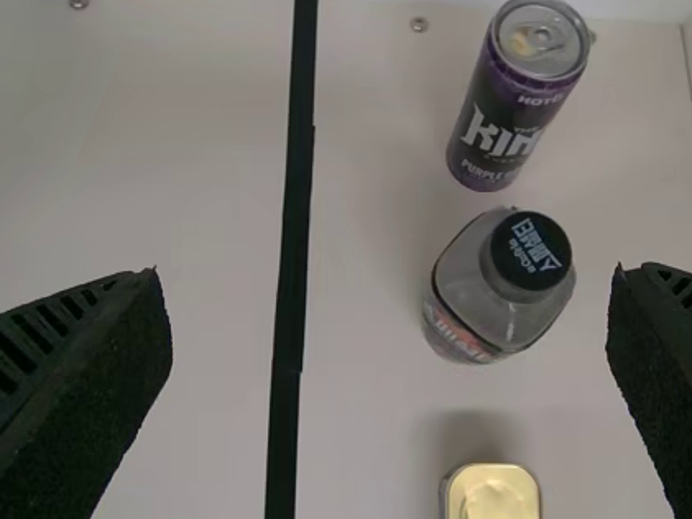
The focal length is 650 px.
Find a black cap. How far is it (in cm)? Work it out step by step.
Pixel: (530, 245)
Edges: (492, 251), (571, 251)
Span in the image = 571 - 492 = 79 px
Physical span ≈ 3.6 cm
Depth = focal length × physical span / span in the image = 650 × 3.6 / 79 = 29.6 cm
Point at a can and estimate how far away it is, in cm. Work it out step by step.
Pixel: (538, 40)
Edges: (474, 73), (554, 113)
Span in the image = √((554 - 474)² + (113 - 73)²) = 89 px
Physical span ≈ 5.0 cm
Depth = focal length × physical span / span in the image = 650 × 5.0 / 89 = 36.5 cm
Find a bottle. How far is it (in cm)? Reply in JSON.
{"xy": [505, 276], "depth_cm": 28.6}
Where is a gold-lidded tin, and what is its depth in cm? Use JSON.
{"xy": [490, 500], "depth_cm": 36.8}
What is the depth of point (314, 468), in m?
0.403
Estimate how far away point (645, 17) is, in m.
0.537
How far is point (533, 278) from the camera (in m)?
0.287
